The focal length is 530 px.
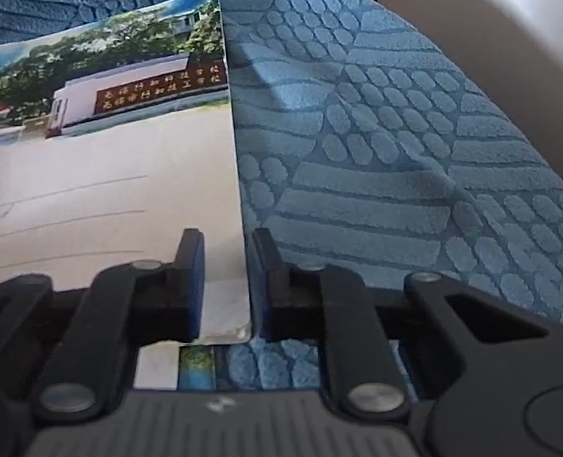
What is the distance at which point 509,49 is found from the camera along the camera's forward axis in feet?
0.97

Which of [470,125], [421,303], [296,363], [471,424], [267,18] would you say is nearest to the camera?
[471,424]

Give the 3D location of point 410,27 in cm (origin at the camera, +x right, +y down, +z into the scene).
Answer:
(6.4, -9.4, 23.5)

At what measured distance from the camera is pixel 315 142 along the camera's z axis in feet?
0.66

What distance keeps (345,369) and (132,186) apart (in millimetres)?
149

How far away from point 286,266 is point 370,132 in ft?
0.35

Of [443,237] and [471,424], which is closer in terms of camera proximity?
[471,424]

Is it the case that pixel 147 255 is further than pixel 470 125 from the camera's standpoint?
No

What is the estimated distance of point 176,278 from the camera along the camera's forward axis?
102 mm

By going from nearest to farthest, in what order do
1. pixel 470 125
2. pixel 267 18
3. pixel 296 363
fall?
pixel 296 363 < pixel 470 125 < pixel 267 18

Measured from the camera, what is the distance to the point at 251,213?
0.19 meters

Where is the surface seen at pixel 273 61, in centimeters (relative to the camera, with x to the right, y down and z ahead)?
(-0.3, -7.6, 23.0)

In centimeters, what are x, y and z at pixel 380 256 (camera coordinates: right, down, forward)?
(3.2, 1.0, 17.1)

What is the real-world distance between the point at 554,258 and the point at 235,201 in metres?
0.12

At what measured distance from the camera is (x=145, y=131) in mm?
214

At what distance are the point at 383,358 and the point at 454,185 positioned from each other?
0.399 feet

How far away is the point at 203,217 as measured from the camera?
0.611 feet

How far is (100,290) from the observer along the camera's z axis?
3.44 inches

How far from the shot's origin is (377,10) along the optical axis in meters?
0.24

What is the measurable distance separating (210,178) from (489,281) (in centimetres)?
10.7

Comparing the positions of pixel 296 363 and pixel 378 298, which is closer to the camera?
pixel 378 298

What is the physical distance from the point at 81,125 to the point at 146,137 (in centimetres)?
3.5

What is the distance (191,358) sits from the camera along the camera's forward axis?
15.5cm
